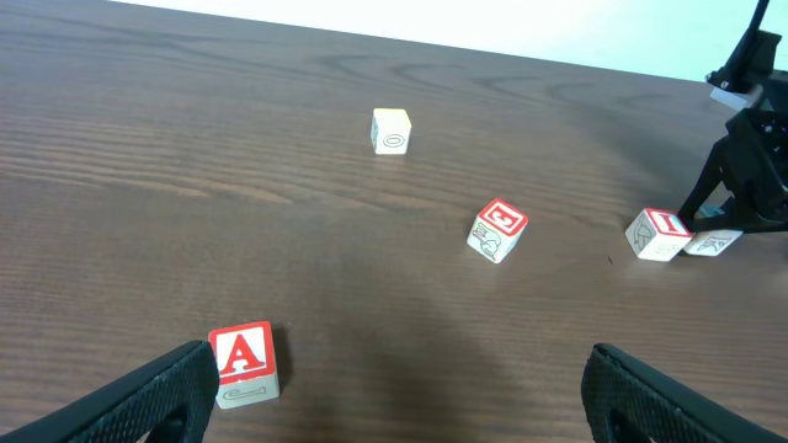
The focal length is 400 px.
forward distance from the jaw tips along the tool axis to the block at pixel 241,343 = 8.1 cm.
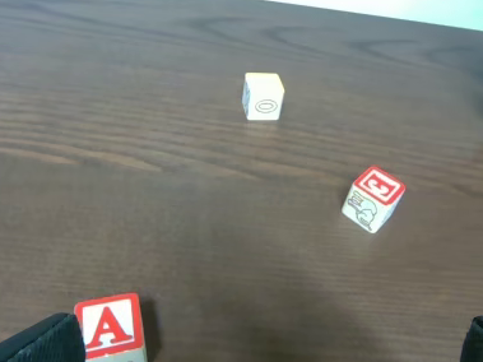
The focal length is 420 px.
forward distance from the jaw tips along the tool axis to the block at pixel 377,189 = 19.0 cm.
